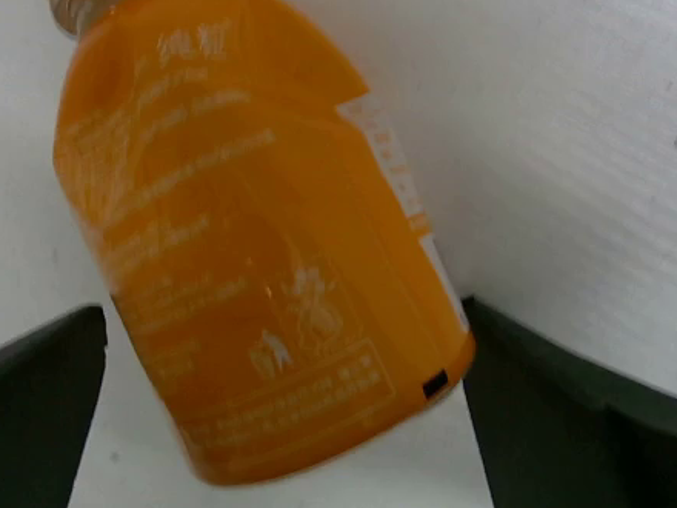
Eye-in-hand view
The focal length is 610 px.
How much distance lies between the surface at (265, 359) and the surface at (288, 297), point to point in cm? Roughly is fine. Spell it out. Answer: One centimetre.
What's the z-distance of the surface at (265, 359) from the camera in cm? Roughly is fine. Spell it out. Answer: Ten centimetres.
how far between the surface at (471, 345) and the surface at (354, 111)
Measure in cm. Roughly is fine. Spell it out. Answer: Five centimetres.
The surface at (288, 297) is how far from the camera in cm? Roughly is fine. Spell it out. Answer: Ten centimetres.
What is the direct line distance between the surface at (223, 68) and the surface at (68, 108) in cm? Roughly is fine. Spell it out. Answer: Three centimetres.
Tell me the distance from the viewpoint to the surface at (282, 143). Measure in cm. Roughly is fine. Spell it out. Answer: Ten centimetres.
Where along the depth axis is the surface at (354, 111), counting from the camera in cm? Roughly is fine. Spell it out. Answer: Eleven centimetres.
Depth reading at the surface at (471, 345) in cm? Roughly is fine. Spell it out. Answer: Twelve centimetres.
